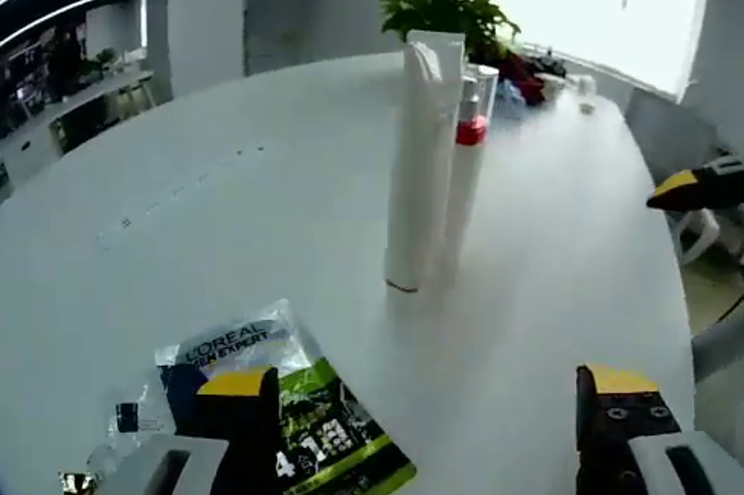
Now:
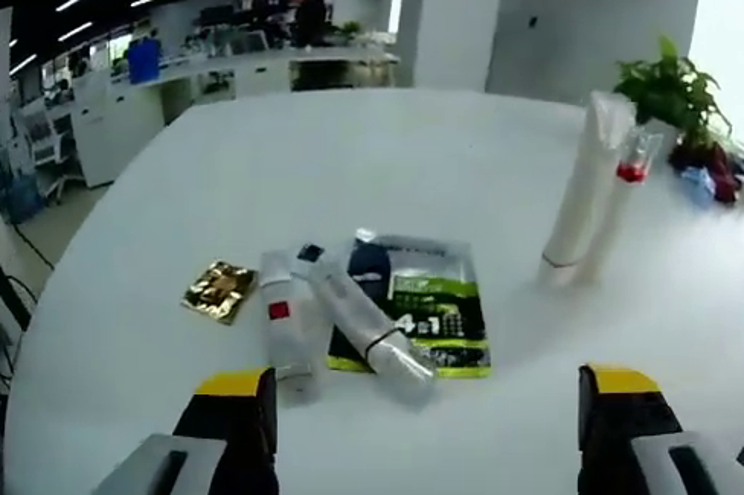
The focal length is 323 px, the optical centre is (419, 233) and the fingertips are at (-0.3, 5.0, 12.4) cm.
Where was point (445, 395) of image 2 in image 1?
out of view
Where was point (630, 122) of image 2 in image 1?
[460, 70]
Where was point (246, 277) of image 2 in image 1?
[89, 490]
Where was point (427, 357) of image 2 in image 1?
out of view
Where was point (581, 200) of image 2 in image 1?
[418, 191]
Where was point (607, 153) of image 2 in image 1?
[438, 118]
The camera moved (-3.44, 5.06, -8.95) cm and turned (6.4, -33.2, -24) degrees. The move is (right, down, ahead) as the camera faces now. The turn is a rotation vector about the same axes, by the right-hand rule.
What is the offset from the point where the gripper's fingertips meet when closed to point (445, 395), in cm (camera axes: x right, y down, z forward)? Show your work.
Match in image 1: out of view, so can't triangulate
Depth by eye ≈ 19.9 cm
Right of the camera ≈ 1.8 cm
Down from the camera ≈ 11.0 cm
Offset = (right, down, depth) − fingertips = (1.8, 11.0, 19.9) − (-0.3, 5.0, 12.4) = (2.1, 6.0, 7.5) cm
Between the fingers? no
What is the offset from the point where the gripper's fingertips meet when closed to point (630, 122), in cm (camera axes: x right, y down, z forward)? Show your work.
Match in image 1: (460, 70)
Lens distortion: too large to triangulate
Depth by eye ≈ 20.9 cm
Right of the camera ≈ 17.0 cm
Down from the camera ≈ -8.9 cm
Offset = (right, down, depth) − fingertips = (17.0, -8.9, 20.9) − (-0.3, 5.0, 12.4) = (17.3, -13.9, 8.5) cm
Between the fingers? no
